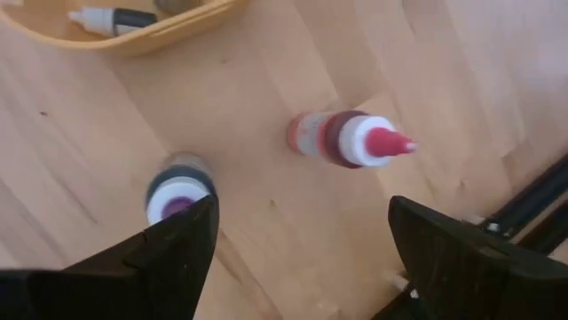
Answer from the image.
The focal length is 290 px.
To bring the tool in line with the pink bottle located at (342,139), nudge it right.
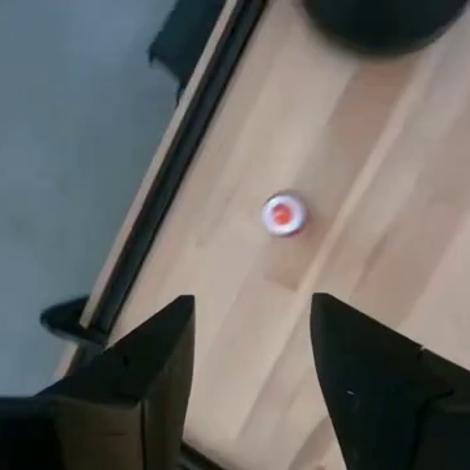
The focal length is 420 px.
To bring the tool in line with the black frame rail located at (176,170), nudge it left.
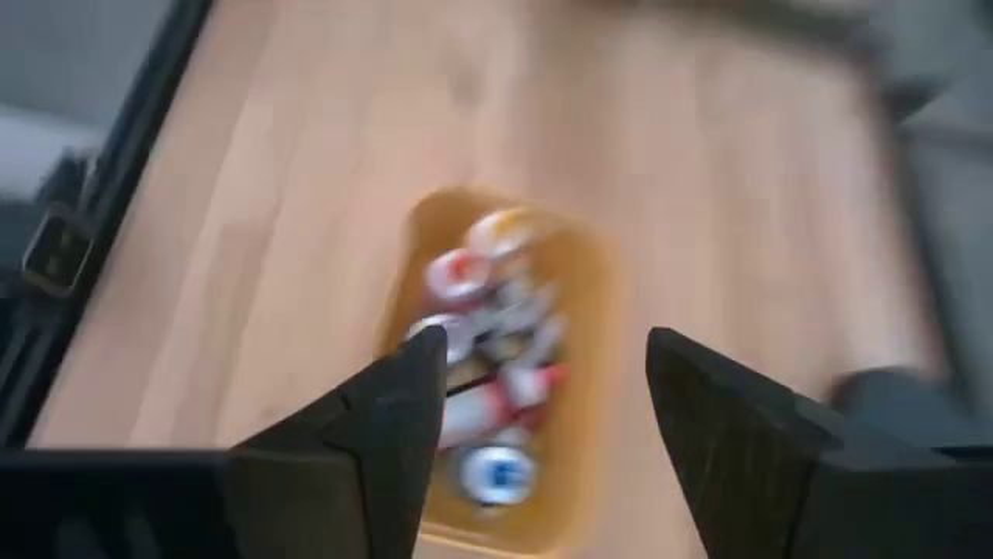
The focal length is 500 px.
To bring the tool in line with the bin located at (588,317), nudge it right.
